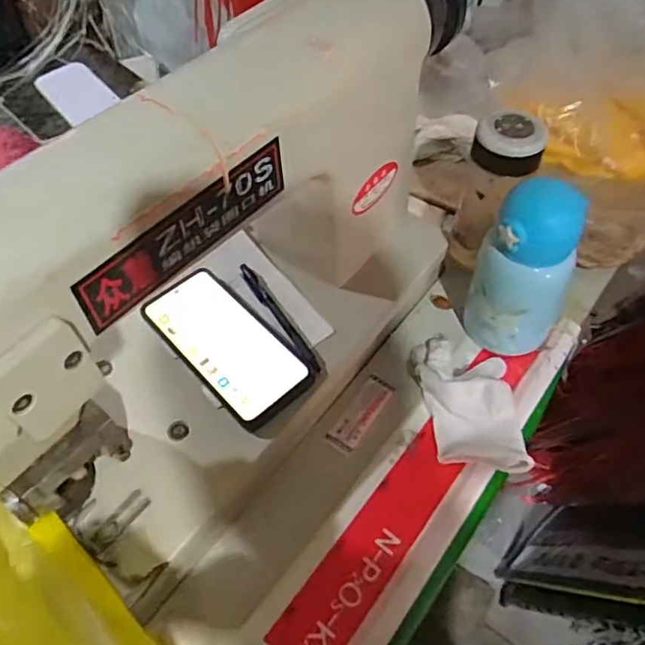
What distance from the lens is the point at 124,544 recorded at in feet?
1.430

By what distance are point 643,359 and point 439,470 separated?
30.08 inches

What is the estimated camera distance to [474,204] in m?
0.590

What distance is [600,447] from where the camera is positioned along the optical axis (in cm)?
111.7

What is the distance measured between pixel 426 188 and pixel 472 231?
0.454ft

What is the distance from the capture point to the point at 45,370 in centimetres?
30.9

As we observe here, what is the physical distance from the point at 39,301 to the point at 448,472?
0.369m

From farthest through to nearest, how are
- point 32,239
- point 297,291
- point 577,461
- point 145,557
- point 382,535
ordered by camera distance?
point 577,461 → point 297,291 → point 382,535 → point 145,557 → point 32,239

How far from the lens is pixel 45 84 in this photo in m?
1.432

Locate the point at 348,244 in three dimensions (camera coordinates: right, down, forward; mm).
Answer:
(24, -72, 533)

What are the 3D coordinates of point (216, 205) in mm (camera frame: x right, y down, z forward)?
(-67, -74, 366)

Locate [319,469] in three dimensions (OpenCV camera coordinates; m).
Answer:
(-0.003, 0.130, 0.519)

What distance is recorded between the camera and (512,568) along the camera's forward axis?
114.0 cm

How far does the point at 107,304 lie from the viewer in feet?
1.094

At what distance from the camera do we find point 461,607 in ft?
3.635

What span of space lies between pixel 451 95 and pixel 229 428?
0.473 metres

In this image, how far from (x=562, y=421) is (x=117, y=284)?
1.139 m

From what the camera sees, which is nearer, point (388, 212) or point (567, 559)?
point (388, 212)

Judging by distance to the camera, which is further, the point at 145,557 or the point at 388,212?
the point at 388,212

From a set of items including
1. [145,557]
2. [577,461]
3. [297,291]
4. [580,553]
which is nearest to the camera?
[145,557]

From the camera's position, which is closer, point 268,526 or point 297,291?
point 268,526

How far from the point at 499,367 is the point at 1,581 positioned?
1.475 feet

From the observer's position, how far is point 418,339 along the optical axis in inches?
23.74
